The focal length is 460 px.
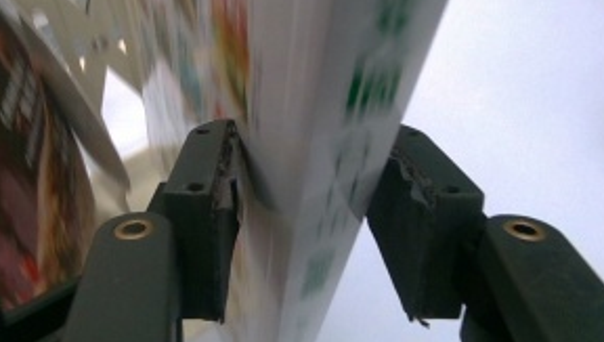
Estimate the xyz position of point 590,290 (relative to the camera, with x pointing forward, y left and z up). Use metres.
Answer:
(0.063, -0.039, -0.016)

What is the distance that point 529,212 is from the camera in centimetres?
30.3

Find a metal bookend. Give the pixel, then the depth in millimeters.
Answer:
(72, 30), 230 millimeters

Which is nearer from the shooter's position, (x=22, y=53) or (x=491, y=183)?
(x=22, y=53)

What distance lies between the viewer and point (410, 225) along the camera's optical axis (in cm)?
8.8

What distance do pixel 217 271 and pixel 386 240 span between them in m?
0.038

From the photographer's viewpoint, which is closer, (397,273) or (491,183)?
(397,273)

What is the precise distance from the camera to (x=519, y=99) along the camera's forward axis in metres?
0.370

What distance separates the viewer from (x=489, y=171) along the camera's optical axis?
12.70 inches

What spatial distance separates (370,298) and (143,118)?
0.206m

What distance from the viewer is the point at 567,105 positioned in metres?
0.368

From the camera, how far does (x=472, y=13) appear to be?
1.451 feet

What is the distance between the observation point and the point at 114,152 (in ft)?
0.719

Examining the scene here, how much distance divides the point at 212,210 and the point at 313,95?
26mm

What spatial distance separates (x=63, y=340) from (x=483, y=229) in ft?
0.213

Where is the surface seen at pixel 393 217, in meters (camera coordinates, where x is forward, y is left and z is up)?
(0.095, -0.019, -0.009)

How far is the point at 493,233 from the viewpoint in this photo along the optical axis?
2.95 inches
